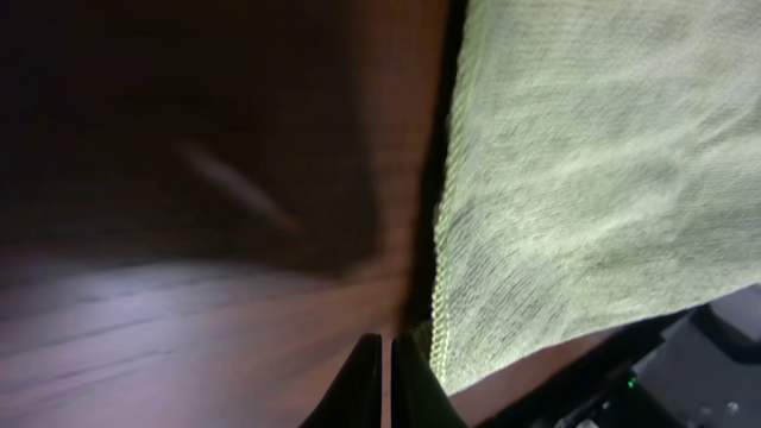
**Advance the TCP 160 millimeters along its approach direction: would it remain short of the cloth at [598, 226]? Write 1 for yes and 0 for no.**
0

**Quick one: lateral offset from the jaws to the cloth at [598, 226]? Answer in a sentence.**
The arm's lateral step to align the jaws with the cloth at [598, 226] is 3.5 inches right.

